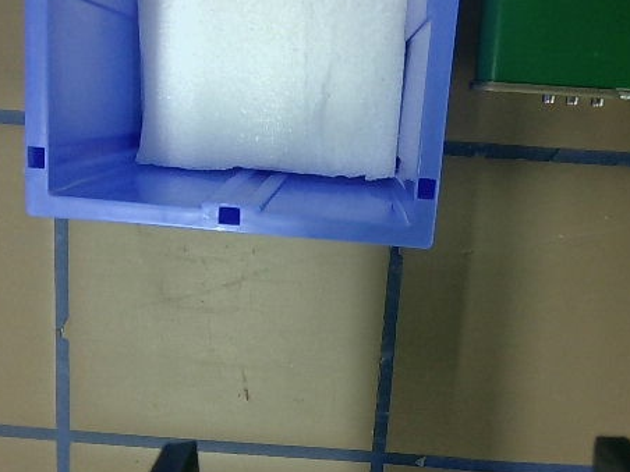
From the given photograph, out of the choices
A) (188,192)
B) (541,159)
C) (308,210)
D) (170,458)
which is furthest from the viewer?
(541,159)

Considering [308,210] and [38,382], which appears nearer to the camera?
[308,210]

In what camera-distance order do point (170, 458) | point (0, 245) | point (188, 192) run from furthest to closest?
point (0, 245) > point (188, 192) > point (170, 458)

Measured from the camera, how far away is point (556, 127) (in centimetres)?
43.1

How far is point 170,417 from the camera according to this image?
492 millimetres

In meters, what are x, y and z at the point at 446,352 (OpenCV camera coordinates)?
(0.097, 0.086, 0.471)

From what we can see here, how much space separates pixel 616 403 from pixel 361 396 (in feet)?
0.623

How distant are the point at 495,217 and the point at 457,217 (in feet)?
0.086

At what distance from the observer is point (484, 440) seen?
0.484m

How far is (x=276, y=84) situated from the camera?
1.339ft

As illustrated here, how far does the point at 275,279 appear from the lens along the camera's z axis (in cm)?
46.5

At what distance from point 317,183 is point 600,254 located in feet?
0.686

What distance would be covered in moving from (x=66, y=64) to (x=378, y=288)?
0.250m

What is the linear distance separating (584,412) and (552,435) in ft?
0.096

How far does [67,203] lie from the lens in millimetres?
324

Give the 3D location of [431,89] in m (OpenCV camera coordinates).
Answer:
(0.057, -0.072, 0.311)

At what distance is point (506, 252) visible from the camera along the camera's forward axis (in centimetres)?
45.2

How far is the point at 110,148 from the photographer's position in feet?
1.278

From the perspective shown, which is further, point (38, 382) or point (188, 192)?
point (38, 382)

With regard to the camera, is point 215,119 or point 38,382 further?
point 38,382

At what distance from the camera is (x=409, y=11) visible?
1.276ft

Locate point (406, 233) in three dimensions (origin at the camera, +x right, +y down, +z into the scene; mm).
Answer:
(45, -1, 315)

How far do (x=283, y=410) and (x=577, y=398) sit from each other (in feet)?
0.718
